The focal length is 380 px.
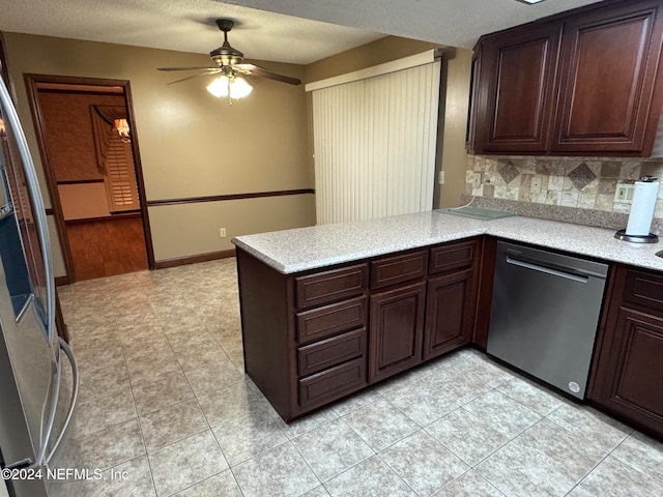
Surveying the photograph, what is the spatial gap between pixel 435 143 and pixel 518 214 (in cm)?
96

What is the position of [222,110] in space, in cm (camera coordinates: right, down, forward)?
(-129, -164, 448)

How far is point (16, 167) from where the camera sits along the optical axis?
1.08 metres

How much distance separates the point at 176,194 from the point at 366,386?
3319 mm

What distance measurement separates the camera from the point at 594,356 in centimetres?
194

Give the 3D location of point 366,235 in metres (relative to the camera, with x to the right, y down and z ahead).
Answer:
(0.20, -0.07, 2.18)

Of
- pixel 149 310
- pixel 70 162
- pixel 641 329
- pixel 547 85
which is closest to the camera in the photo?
pixel 641 329

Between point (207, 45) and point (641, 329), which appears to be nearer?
point (641, 329)

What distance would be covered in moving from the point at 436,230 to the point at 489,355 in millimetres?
942

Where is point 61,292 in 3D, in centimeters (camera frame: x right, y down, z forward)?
(-271, 44, 380)

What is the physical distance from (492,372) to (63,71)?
452cm

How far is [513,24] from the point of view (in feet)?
7.41

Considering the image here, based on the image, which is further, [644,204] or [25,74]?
[25,74]

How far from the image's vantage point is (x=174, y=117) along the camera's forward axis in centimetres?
421

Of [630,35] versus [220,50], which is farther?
[220,50]

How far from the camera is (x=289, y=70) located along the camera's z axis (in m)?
4.80

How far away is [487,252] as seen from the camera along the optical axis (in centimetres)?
237

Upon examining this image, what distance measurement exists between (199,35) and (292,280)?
3.06 meters

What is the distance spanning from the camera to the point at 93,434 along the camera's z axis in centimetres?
188

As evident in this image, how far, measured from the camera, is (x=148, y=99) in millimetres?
4031

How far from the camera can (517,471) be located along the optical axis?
64.6 inches

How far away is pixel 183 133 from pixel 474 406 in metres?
3.97

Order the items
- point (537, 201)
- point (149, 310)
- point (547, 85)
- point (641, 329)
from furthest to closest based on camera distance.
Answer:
1. point (149, 310)
2. point (537, 201)
3. point (547, 85)
4. point (641, 329)
